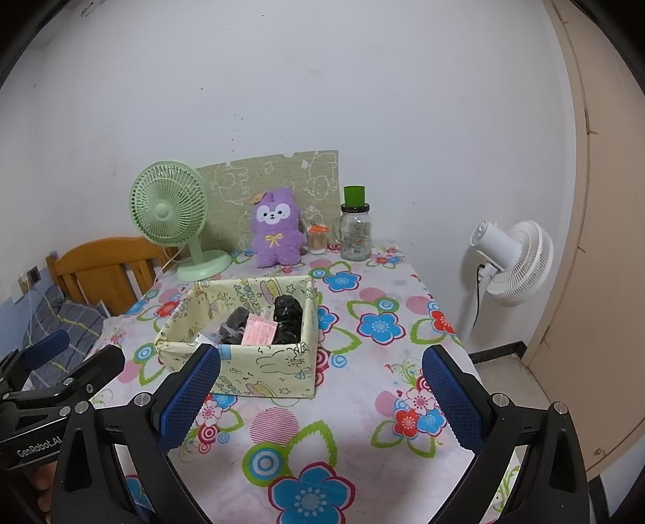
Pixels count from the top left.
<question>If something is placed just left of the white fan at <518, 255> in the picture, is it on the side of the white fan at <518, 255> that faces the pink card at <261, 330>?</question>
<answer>Yes.</answer>
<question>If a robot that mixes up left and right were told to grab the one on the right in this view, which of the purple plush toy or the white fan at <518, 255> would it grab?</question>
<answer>The purple plush toy.</answer>
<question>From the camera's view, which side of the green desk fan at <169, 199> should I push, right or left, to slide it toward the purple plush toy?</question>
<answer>Left.</answer>
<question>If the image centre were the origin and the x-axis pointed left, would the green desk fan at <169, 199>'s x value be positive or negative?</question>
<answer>Positive.</answer>
